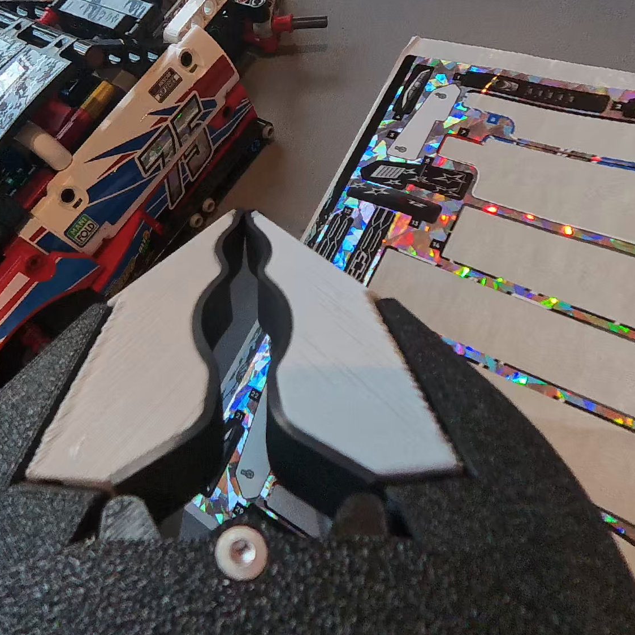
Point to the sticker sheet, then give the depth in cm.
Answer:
[584,247], 15.8 cm

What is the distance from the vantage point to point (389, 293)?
0.532 feet

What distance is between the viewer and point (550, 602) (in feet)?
0.198

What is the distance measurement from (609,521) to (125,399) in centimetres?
12.9

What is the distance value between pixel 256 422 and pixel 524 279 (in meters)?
0.098

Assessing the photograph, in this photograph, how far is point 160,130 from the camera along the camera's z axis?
0.484ft

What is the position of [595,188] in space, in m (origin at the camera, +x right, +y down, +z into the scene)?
(0.089, -0.044, 0.162)

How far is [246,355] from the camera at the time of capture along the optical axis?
16.3cm

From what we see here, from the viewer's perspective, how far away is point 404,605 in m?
0.054

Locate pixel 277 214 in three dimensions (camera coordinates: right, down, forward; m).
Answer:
(-0.017, -0.042, 0.177)

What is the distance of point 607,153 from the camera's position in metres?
0.165

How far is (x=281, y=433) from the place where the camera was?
0.243 ft

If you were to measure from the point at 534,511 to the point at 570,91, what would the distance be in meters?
0.162

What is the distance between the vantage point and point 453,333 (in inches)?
6.14
